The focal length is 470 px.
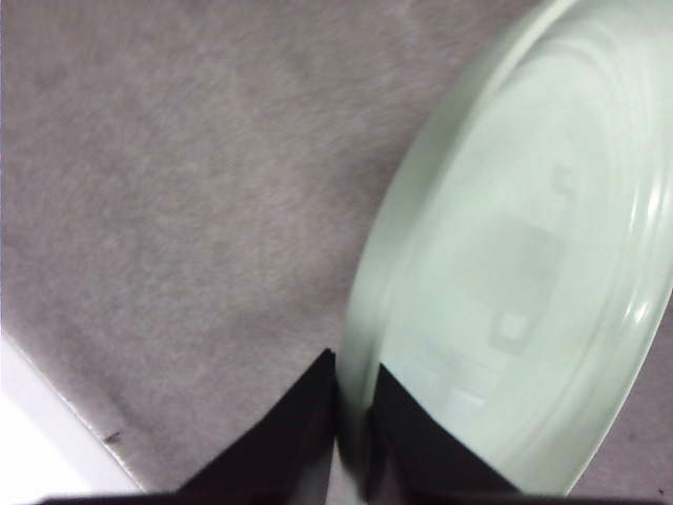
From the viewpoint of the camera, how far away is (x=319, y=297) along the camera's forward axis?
0.242 meters

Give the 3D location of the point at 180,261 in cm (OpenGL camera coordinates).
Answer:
(-7.8, -0.5, -22.4)

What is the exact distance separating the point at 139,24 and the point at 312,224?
116mm

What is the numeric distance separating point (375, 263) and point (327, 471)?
0.148 feet

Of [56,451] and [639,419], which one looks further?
[639,419]

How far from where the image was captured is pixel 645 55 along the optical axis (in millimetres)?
151

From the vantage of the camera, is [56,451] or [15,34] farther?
[56,451]

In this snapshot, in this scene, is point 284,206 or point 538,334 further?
point 284,206

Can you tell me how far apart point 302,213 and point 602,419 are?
168 mm

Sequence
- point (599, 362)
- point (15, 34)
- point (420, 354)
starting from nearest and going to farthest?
1. point (420, 354)
2. point (15, 34)
3. point (599, 362)

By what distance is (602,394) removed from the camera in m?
0.222

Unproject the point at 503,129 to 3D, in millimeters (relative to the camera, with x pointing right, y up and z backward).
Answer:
(45, 35, -137)

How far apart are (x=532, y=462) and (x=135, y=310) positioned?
7.44 inches

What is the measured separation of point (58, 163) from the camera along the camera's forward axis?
20.7 centimetres

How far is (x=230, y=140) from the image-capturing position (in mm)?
221

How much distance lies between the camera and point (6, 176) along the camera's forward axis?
203 millimetres

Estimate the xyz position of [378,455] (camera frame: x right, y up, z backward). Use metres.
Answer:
(0.006, -0.037, -0.086)

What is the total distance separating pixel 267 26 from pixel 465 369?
0.563ft

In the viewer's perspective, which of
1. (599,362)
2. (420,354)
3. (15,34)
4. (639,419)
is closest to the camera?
(420,354)

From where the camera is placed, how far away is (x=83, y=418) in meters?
0.224

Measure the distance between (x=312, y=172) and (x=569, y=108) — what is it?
0.388 ft

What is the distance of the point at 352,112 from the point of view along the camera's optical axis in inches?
9.08

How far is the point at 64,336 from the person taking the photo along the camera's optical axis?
21.7 centimetres
